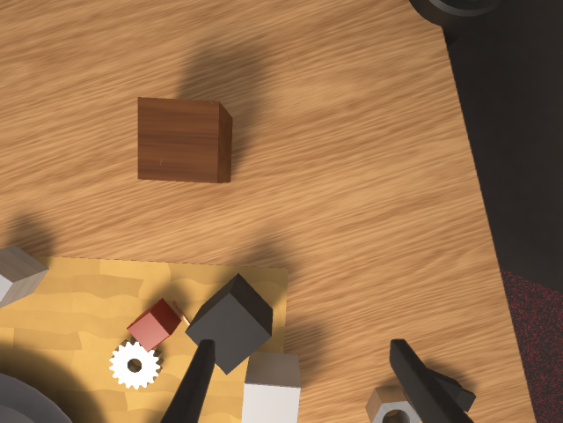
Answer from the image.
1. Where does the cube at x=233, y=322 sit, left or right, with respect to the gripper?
Left
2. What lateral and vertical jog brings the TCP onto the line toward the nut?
Right by 89 millimetres and down by 140 millimetres
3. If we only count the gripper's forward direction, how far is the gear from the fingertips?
153 millimetres
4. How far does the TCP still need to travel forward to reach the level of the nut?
136 millimetres
